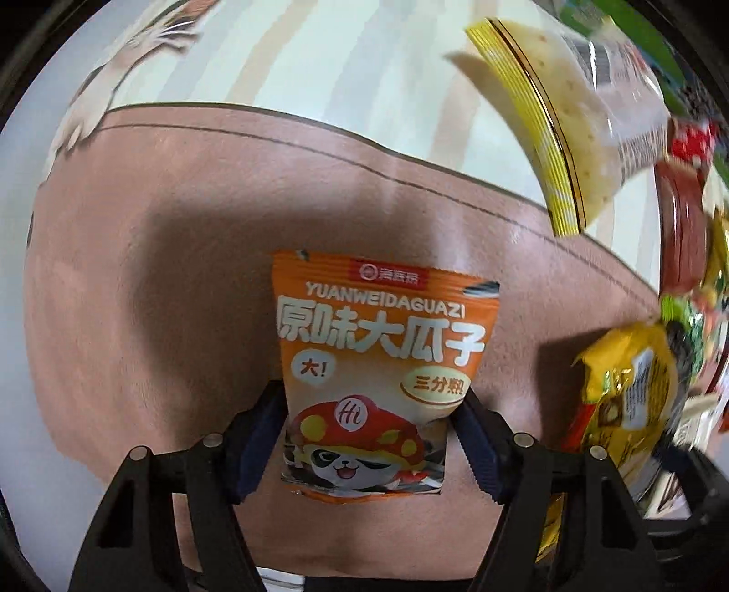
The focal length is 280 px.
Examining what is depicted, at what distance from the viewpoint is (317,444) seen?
0.283 ft

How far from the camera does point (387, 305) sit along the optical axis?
77 millimetres

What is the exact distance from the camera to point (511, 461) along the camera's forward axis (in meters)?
0.060

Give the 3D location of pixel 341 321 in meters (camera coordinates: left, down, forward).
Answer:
(0.007, 0.004, 0.079)

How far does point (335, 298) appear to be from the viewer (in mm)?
77

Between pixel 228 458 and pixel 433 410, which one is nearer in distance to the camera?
pixel 228 458

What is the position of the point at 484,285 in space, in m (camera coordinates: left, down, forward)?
(-0.035, -0.006, 0.077)

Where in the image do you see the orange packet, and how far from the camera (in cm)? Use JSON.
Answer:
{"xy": [374, 369], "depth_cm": 8.1}

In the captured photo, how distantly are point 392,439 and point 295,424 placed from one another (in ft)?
0.108

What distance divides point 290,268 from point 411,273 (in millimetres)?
34

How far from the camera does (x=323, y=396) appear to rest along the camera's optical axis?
0.083m

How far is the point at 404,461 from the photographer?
0.285 ft

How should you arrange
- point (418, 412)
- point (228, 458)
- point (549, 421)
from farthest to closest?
point (549, 421) → point (418, 412) → point (228, 458)

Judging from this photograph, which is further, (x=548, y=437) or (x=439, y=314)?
(x=548, y=437)

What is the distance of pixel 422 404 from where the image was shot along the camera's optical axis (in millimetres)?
83

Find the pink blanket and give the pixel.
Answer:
(151, 292)

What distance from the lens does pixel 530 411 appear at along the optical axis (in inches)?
4.44

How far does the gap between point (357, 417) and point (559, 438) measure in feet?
0.387
